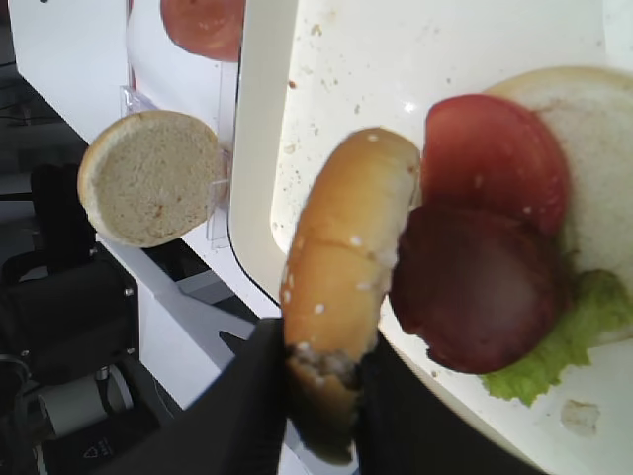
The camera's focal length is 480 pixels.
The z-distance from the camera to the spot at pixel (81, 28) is 43 cm.
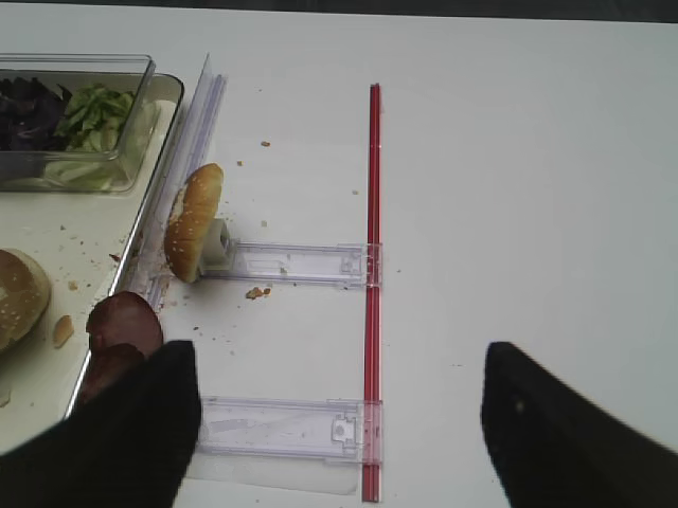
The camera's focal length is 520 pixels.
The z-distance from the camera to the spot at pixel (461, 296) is 39 cm.
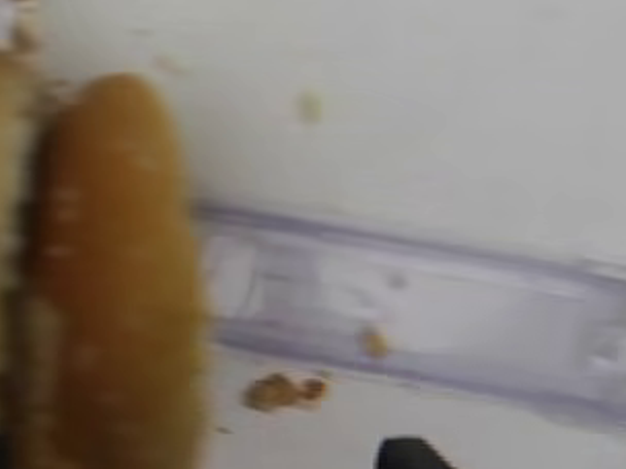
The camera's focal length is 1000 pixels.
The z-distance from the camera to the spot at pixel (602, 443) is 24 cm.
